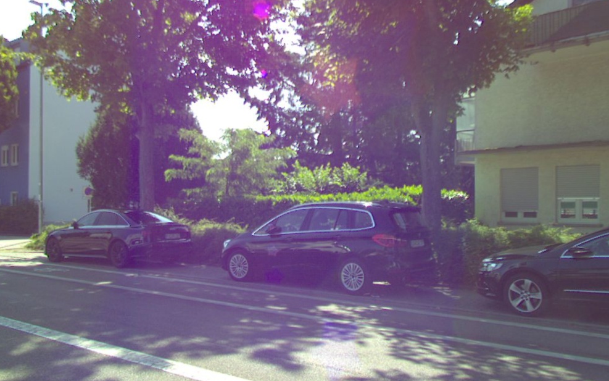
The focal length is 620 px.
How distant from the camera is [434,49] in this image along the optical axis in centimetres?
1201

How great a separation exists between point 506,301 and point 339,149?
2759cm

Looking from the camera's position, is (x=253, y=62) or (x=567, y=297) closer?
(x=567, y=297)

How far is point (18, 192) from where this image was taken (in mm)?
34161

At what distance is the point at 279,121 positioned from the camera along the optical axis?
36.5 m

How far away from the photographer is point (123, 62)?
1686 centimetres

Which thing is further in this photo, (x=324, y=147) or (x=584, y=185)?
(x=324, y=147)

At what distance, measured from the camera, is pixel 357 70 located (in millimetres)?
15583

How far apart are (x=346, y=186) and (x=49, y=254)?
13.0 m

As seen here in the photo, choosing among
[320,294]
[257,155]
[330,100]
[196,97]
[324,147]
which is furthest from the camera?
[324,147]

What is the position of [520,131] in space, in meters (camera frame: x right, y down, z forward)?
(6.81, -1.82, 20.06)

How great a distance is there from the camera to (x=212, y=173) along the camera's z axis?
21.8 m

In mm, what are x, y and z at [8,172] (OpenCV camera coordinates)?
(-17285, -1009, 34917)

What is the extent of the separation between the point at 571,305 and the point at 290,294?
15.2 feet

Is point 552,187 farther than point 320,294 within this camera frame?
Yes

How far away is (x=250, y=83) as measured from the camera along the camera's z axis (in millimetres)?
20264

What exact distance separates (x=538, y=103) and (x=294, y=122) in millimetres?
18106

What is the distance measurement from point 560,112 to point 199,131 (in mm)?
14345

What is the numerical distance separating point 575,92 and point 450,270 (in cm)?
940

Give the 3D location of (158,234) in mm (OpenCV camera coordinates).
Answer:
(-3562, 1055, 14808)

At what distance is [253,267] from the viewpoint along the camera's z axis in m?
12.4

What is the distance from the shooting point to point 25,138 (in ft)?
111

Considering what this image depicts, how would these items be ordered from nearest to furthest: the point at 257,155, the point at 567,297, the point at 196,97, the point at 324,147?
the point at 567,297
the point at 196,97
the point at 257,155
the point at 324,147
